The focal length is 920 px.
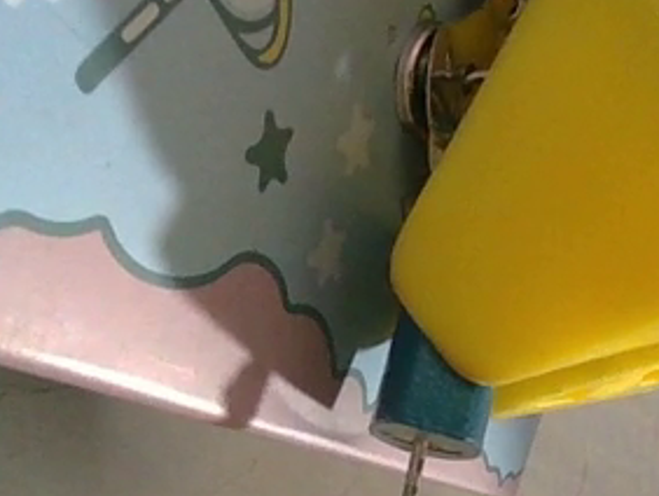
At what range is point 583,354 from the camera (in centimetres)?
7.6

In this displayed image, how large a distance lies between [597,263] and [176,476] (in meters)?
0.17

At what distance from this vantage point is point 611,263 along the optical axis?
7.2cm

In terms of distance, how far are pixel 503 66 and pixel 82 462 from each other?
0.524 feet

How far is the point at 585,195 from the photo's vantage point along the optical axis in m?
0.07

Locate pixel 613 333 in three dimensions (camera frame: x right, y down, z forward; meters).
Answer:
(0.023, 0.007, 0.073)

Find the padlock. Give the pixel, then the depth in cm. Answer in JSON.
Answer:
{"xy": [435, 405], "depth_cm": 8.6}

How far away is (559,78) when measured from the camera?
2.90 inches

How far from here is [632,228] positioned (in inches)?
2.79

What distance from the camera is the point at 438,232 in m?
0.08

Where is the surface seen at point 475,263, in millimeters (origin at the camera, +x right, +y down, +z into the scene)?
(13, 1, 81)

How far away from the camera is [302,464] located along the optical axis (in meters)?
0.26

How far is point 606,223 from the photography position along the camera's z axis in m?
0.07
